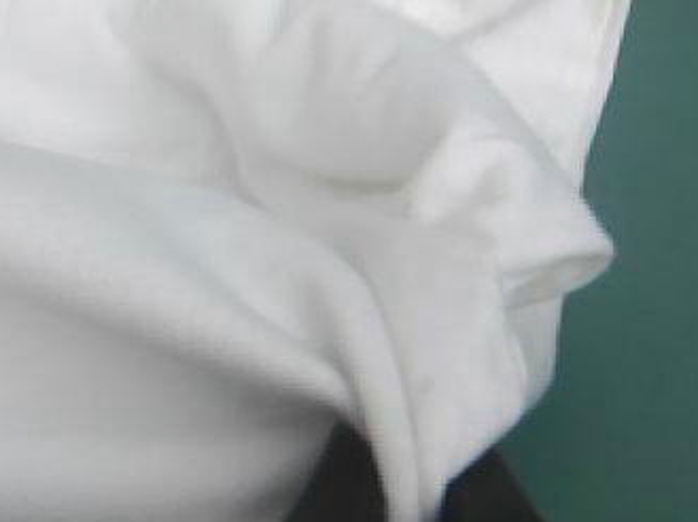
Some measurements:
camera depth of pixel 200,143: 24 cm
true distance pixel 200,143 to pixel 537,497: 12 cm
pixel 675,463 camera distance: 26 cm
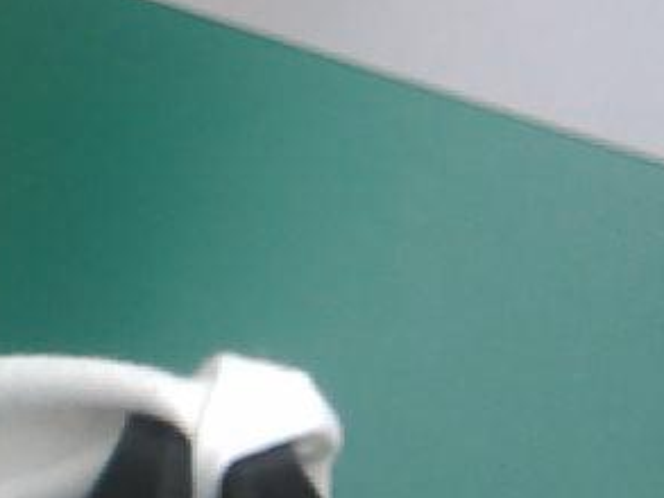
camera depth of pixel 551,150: 65 cm
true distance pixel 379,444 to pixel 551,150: 21 cm
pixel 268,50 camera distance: 67 cm
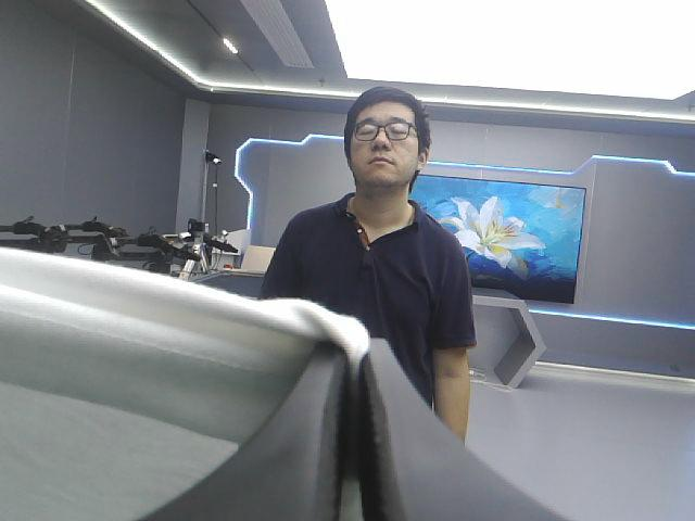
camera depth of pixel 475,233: 464 cm
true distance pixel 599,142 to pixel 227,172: 307 cm
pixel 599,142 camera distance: 437 cm
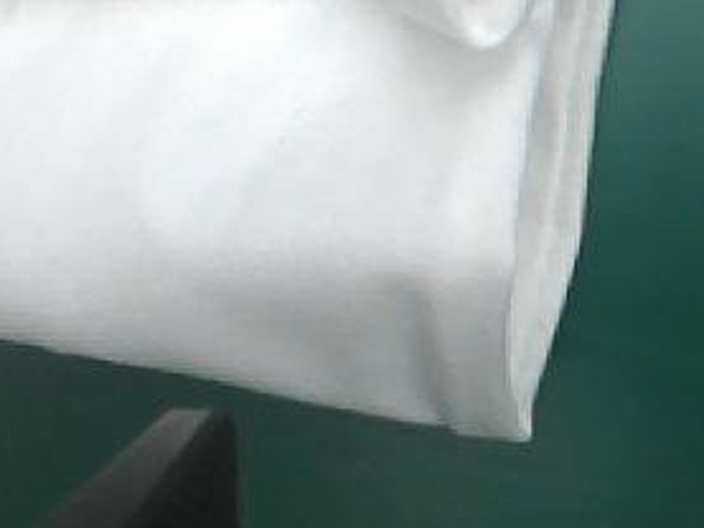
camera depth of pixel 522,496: 23 cm
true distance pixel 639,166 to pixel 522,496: 6 cm
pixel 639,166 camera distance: 22 cm
